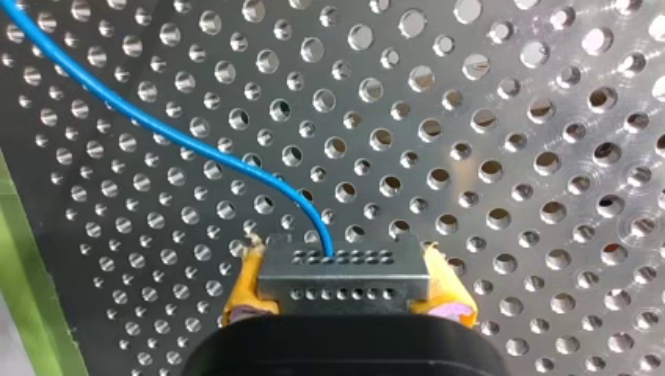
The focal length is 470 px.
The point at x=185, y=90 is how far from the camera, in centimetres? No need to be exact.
roughly 21 centimetres
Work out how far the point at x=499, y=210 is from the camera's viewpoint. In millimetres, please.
roughly 193 millimetres
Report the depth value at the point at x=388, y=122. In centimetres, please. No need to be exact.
roughly 19 centimetres
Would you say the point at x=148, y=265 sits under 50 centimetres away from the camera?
yes
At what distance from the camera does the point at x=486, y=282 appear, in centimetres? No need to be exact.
roughly 20 centimetres
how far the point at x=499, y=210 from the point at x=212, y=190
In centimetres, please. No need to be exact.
roughly 13 centimetres
